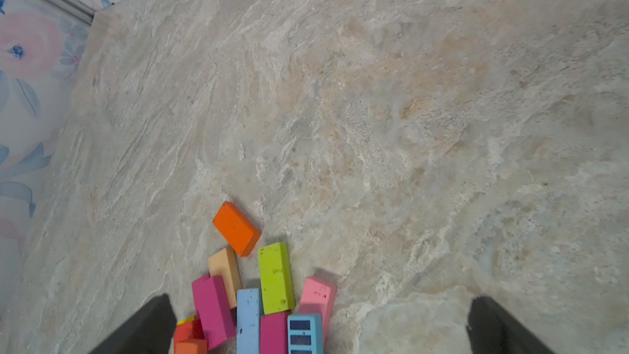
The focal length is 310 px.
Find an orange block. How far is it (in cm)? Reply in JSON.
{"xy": [239, 231], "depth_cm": 36.3}
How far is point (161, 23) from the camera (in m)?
0.589
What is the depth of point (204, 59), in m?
0.500
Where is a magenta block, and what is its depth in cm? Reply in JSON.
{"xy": [211, 297], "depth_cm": 34.1}
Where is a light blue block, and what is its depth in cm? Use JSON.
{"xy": [248, 295], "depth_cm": 33.7}
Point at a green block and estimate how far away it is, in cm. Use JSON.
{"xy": [276, 280], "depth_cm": 32.6}
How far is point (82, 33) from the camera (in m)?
0.763
